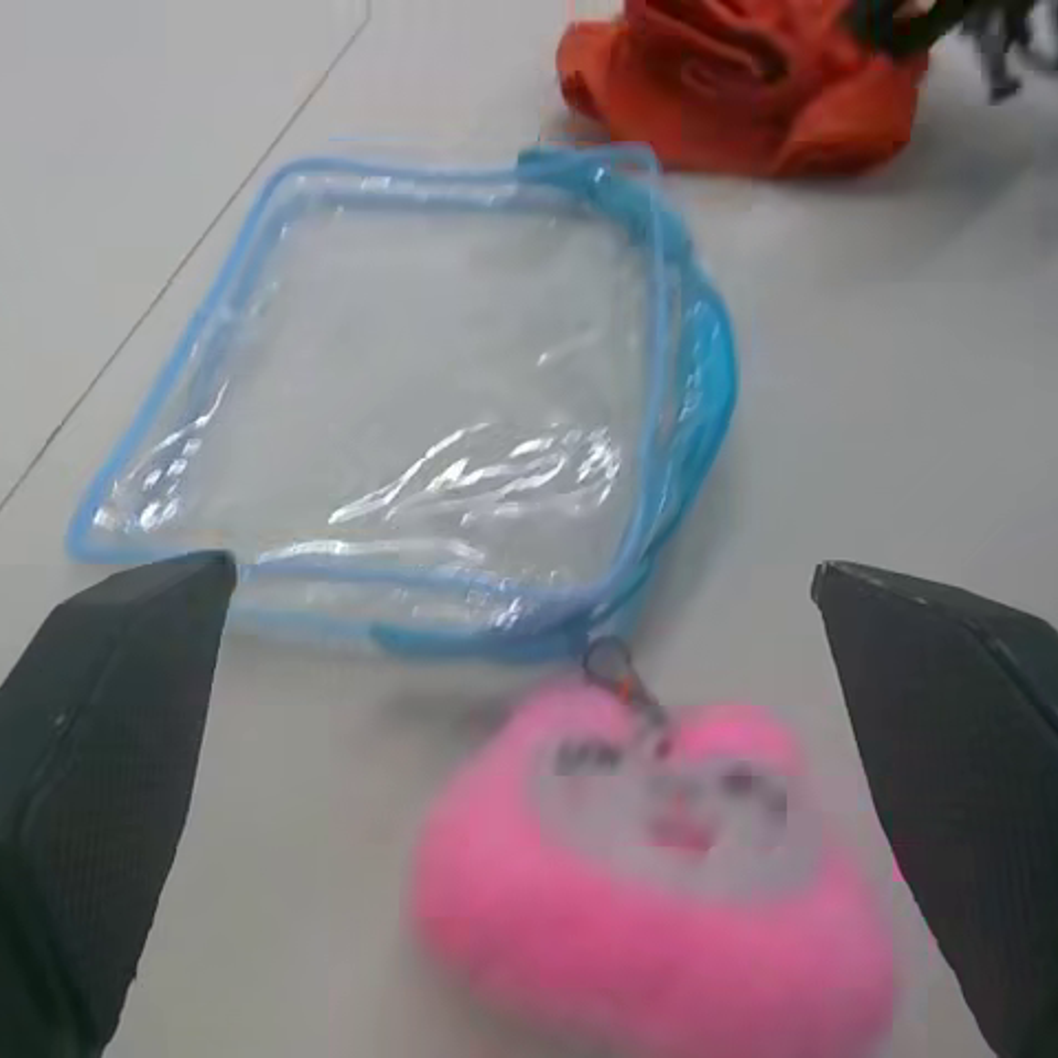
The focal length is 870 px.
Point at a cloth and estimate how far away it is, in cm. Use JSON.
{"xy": [737, 87], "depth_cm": 42.0}
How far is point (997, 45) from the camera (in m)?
0.384
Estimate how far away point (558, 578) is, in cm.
27.5
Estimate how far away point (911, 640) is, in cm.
8.2
